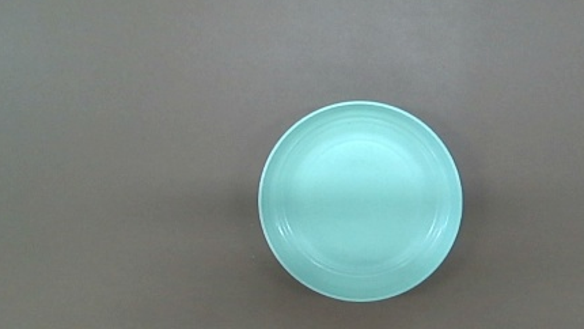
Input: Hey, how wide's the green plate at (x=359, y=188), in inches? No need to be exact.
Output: Approx. 8 in.
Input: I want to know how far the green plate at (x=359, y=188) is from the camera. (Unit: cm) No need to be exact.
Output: Approx. 53 cm.
